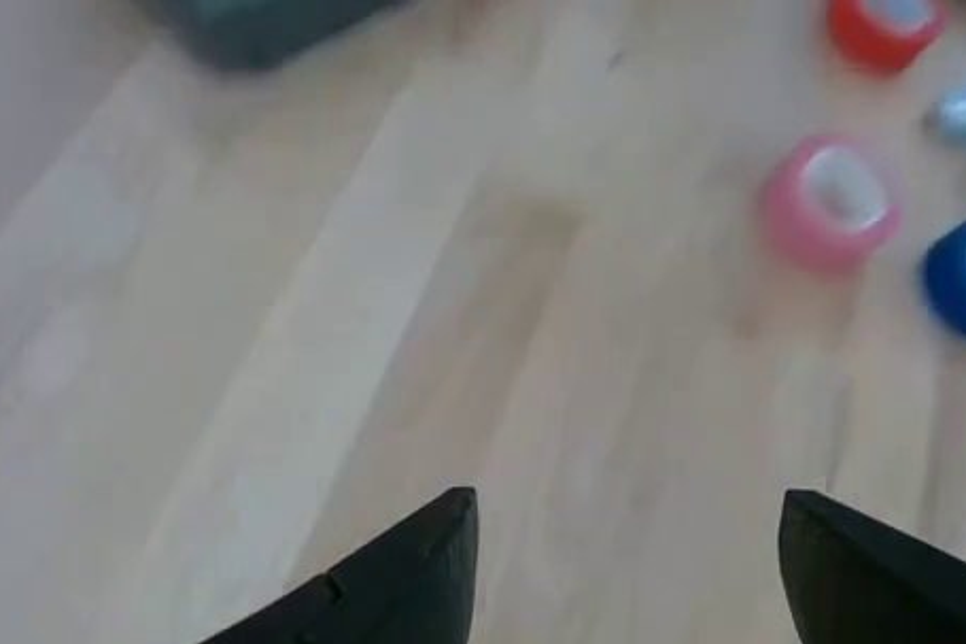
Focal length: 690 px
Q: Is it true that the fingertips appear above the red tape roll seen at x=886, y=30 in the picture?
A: No.
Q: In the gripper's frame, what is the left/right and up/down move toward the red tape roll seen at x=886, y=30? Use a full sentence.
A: In the gripper's frame, pointing the fingers straight at the red tape roll seen at x=886, y=30 calls for a shift of 0.165 m to the right and 0.112 m up.
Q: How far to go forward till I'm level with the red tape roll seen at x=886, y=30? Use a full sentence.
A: The forward distance from the fingertips along the gripper's pointing direction to the red tape roll seen at x=886, y=30 is 0.315 m.
